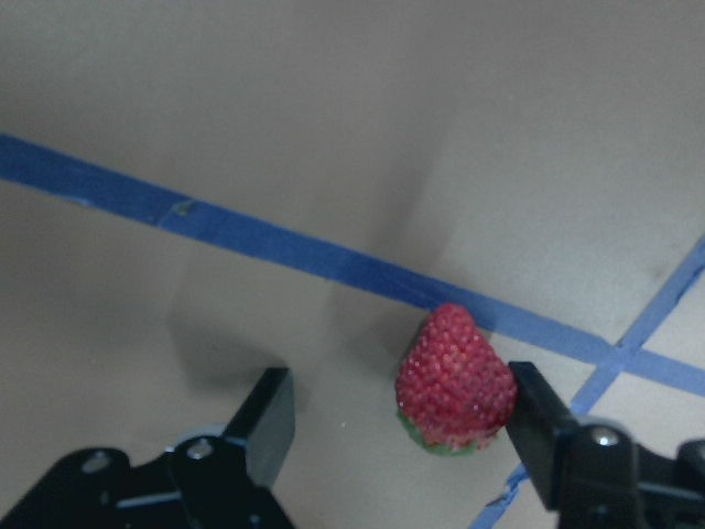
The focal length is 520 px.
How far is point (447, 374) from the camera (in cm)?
12.9
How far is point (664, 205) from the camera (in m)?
0.140
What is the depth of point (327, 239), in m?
0.127
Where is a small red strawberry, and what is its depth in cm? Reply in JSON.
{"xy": [456, 388], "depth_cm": 12.8}
